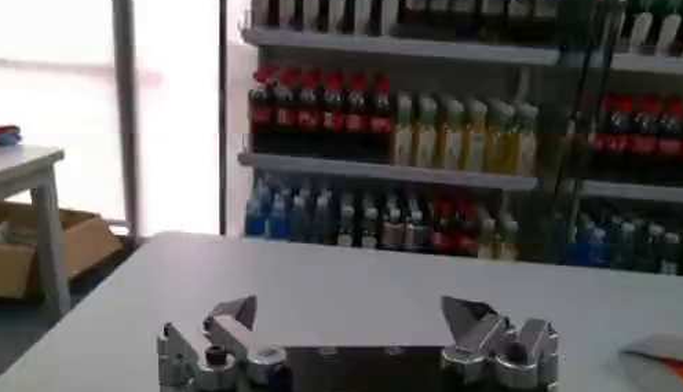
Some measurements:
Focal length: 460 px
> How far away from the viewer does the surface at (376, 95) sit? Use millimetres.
1329 mm
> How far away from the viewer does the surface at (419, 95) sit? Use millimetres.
1406 mm
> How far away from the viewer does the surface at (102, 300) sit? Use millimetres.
453 mm
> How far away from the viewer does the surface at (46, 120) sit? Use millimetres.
2043 mm
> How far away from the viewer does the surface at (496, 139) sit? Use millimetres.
1327 mm
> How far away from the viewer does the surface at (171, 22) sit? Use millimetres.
1870 mm
